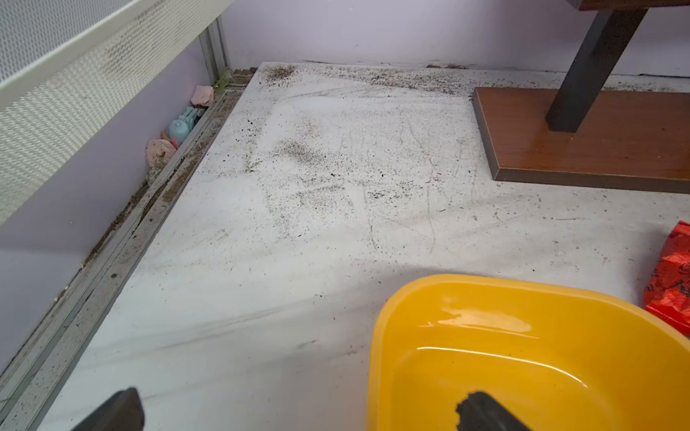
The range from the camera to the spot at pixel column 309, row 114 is 44cm.
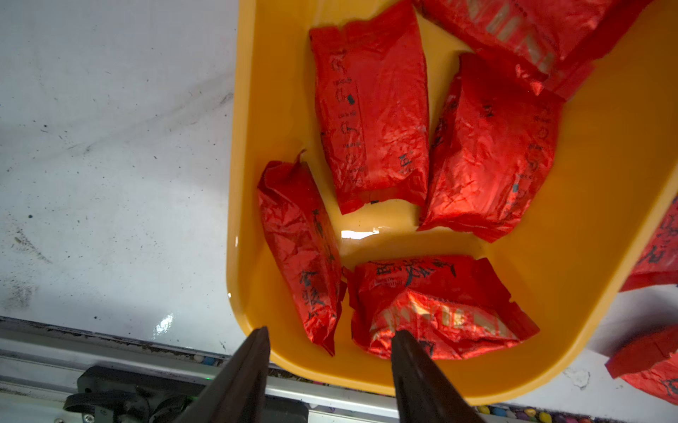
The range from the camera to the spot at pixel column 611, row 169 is 10cm.
